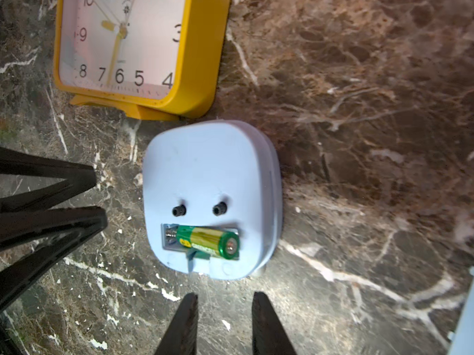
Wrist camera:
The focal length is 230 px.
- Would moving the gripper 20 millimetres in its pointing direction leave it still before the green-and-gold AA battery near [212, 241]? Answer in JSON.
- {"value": true}
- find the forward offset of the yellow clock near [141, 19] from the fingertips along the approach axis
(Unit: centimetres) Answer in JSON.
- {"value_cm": 13.6}
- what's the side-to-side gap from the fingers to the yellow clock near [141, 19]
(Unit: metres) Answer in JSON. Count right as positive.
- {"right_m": -0.061}
